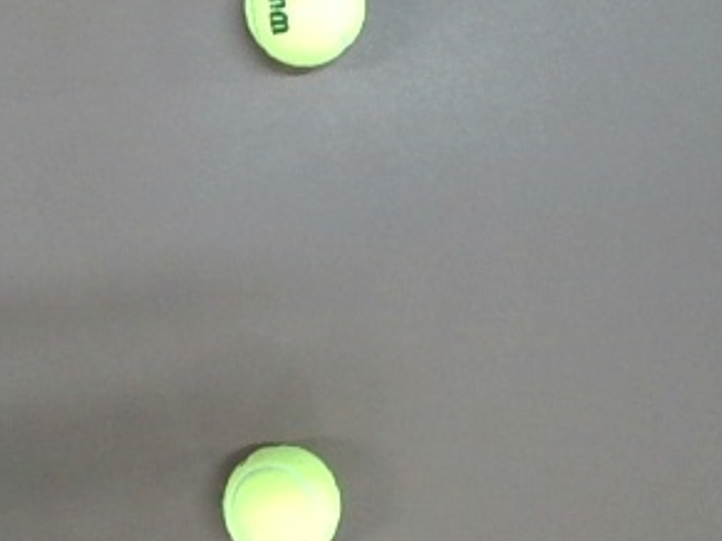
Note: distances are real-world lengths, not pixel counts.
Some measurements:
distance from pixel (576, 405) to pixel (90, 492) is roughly 30.8 centimetres
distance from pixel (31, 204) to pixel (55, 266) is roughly 4.1 centimetres
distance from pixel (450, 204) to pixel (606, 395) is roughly 15.5 centimetres
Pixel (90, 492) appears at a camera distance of 59.3 centimetres.
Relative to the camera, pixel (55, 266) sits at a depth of 57.2 centimetres.
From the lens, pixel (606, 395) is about 61.9 centimetres away.
